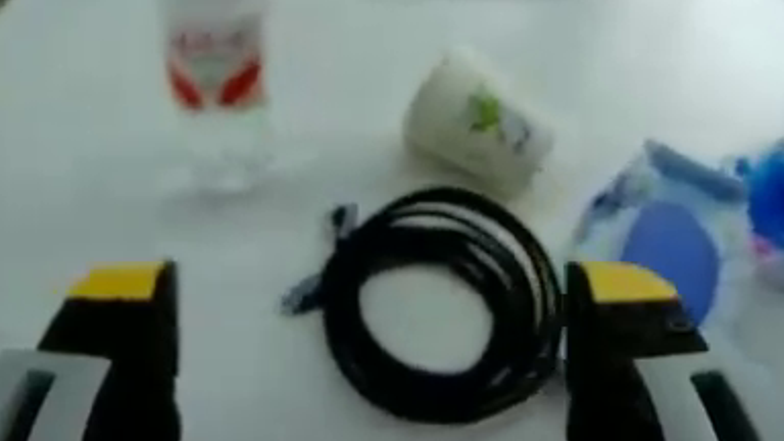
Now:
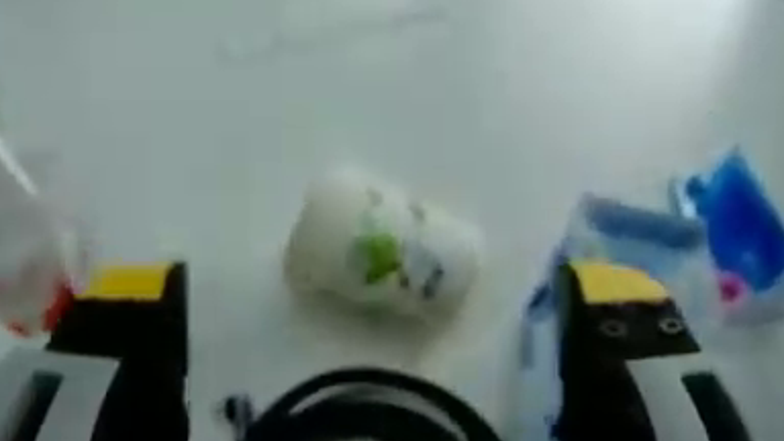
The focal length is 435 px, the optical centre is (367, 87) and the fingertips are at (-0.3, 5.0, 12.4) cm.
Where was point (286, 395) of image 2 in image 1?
[388, 207]
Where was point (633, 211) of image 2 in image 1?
[689, 162]
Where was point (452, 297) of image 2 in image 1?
[535, 154]
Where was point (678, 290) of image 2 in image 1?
[716, 234]
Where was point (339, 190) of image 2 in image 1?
[462, 64]
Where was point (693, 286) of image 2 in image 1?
[729, 232]
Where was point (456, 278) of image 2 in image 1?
[541, 140]
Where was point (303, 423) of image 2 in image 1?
[395, 239]
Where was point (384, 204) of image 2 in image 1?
[493, 79]
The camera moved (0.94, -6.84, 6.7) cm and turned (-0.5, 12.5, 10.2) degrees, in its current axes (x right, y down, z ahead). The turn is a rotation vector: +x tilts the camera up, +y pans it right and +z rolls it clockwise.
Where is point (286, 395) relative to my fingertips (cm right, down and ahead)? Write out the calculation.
Match in image 1: (388, 207)
Lens distortion: too large to triangulate
Depth by eye ≈ 14.1 cm
Right of the camera ≈ -3.2 cm
Down from the camera ≈ 12.4 cm
Offset = (right, down, depth) − fingertips = (-3.2, 12.4, 14.1) − (-0.3, 5.0, 12.4) = (-2.9, 7.4, 1.7) cm
Between the fingers? no
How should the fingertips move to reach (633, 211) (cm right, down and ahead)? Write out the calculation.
Match in image 1: (689, 162)
Lens distortion: too large to triangulate
Depth by eye ≈ 24.0 cm
Right of the camera ≈ 17.7 cm
Down from the camera ≈ 8.2 cm
Offset = (right, down, depth) − fingertips = (17.7, 8.2, 24.0) − (-0.3, 5.0, 12.4) = (18.0, 3.2, 11.6) cm
Between the fingers? no
